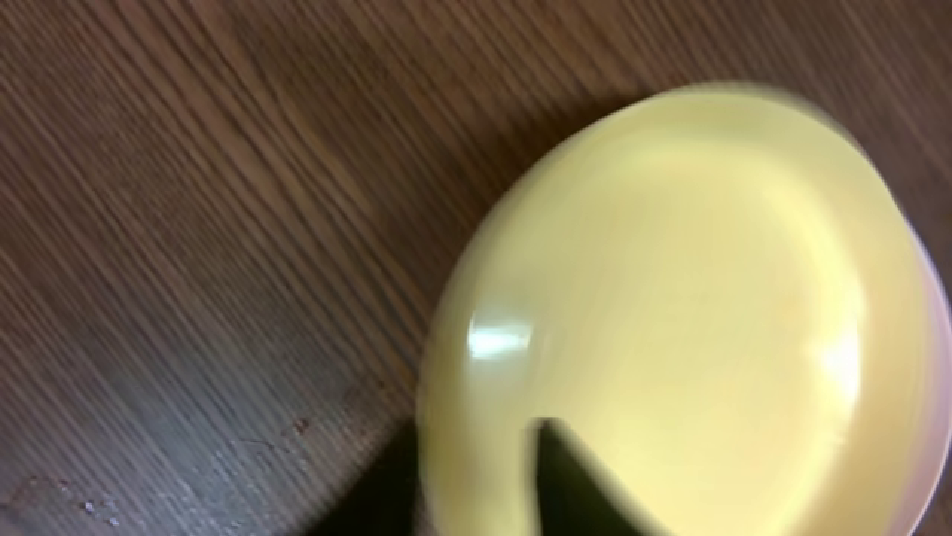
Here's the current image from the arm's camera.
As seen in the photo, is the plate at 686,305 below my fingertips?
No.
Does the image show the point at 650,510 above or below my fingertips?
The point at 650,510 appears below the fingertips in the image.
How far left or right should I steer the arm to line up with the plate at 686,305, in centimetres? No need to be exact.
That's 7 cm to the right.
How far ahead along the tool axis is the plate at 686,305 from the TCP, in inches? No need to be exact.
About 3 in.
